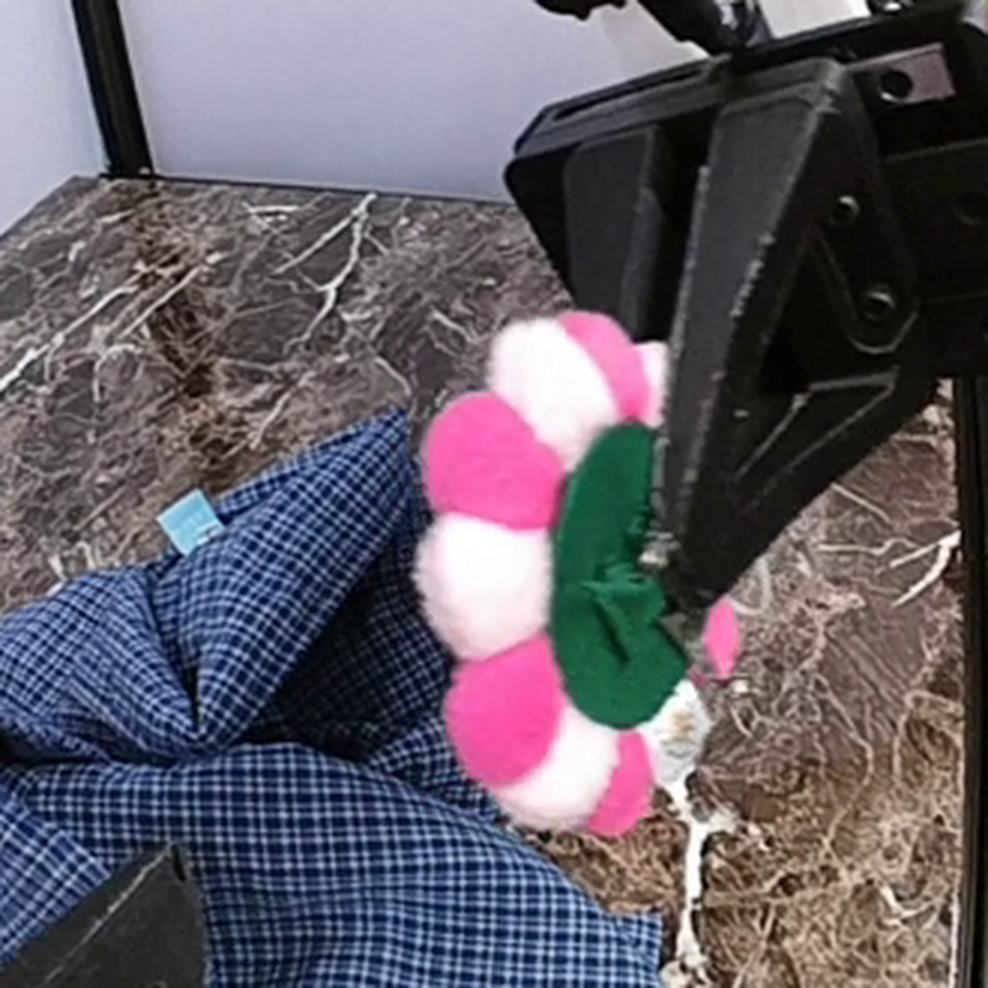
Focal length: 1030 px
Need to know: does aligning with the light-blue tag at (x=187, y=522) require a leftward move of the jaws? Yes
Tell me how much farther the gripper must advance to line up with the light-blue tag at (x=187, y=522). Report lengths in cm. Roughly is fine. 24 centimetres
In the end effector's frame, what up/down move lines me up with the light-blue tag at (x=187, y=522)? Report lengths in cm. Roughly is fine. Down 10 centimetres
